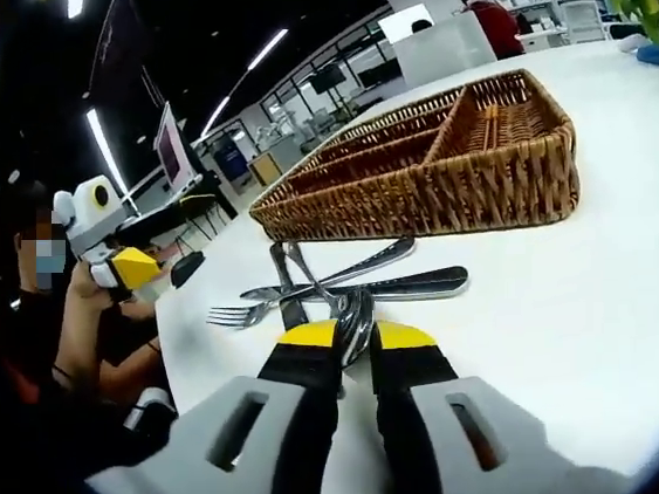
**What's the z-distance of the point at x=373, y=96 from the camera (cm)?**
~360 centimeters

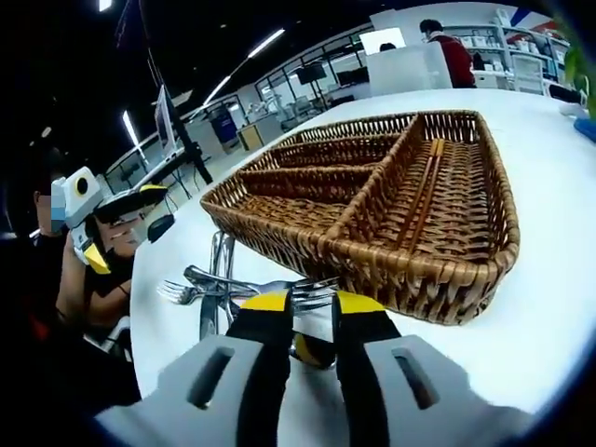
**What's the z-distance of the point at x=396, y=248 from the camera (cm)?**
~13 centimeters

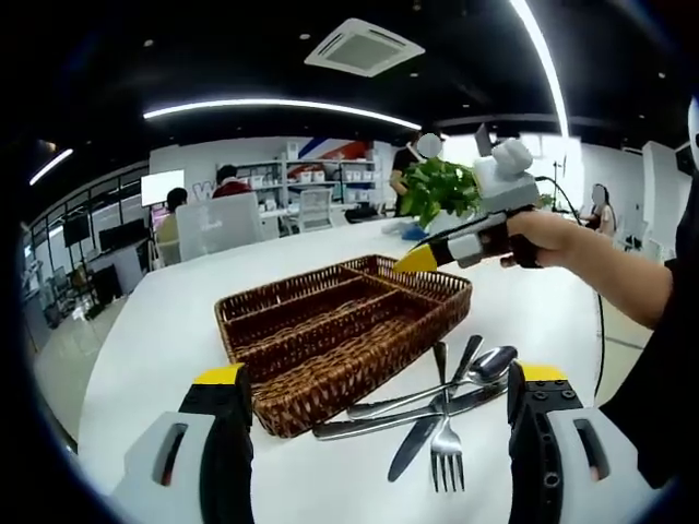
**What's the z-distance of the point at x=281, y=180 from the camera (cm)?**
~430 centimeters

